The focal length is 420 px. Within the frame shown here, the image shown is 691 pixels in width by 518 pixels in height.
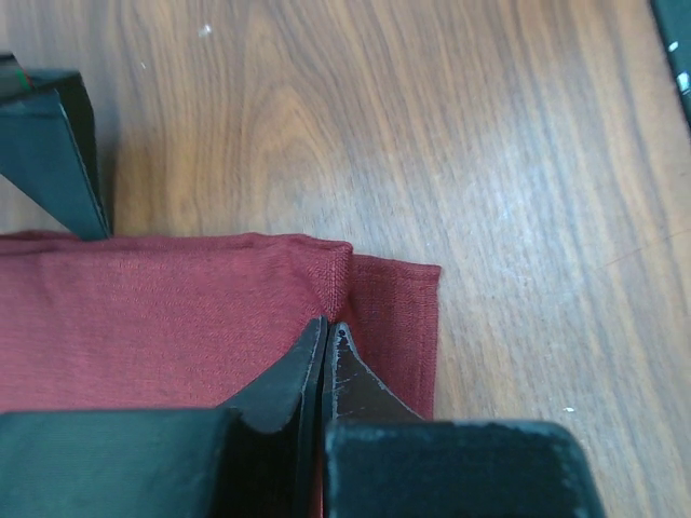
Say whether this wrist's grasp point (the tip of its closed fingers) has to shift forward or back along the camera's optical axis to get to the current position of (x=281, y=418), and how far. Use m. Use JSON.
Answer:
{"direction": "back", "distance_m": 0.078}

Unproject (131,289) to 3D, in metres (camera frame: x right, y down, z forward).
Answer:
(-0.104, 0.013, 0.197)

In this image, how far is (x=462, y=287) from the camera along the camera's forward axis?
0.19 meters

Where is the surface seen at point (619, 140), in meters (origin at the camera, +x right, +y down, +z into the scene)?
(0.114, -0.052, 0.178)

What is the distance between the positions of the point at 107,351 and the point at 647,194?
25.7 centimetres

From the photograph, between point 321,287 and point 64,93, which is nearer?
point 321,287

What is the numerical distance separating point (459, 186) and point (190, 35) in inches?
6.76

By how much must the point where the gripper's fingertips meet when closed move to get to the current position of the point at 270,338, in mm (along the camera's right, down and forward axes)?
(-26, 7, 29)

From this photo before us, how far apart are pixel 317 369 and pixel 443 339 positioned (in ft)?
0.33

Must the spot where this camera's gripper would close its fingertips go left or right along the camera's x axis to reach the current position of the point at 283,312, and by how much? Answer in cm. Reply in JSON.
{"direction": "left", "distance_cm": 2.0}

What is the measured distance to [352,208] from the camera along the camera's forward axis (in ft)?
0.66

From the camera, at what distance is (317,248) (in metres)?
0.16

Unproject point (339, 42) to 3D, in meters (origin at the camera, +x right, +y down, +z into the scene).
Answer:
(-0.007, -0.111, 0.211)

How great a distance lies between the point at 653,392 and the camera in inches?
6.56

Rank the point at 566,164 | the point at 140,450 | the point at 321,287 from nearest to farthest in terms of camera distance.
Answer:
1. the point at 140,450
2. the point at 321,287
3. the point at 566,164

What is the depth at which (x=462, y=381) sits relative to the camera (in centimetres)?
18.4

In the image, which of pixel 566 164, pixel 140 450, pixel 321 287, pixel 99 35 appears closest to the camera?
pixel 140 450

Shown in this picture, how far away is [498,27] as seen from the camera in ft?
0.64

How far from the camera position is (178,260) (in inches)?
7.34

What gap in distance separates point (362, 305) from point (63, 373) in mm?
167

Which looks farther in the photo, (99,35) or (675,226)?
(99,35)

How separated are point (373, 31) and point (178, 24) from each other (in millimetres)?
114

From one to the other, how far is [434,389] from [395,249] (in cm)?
6.5

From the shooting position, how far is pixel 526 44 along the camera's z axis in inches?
7.47

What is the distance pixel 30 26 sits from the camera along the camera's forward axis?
0.26 metres

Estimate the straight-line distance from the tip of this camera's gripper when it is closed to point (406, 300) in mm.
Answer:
43

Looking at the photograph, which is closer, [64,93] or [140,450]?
[140,450]
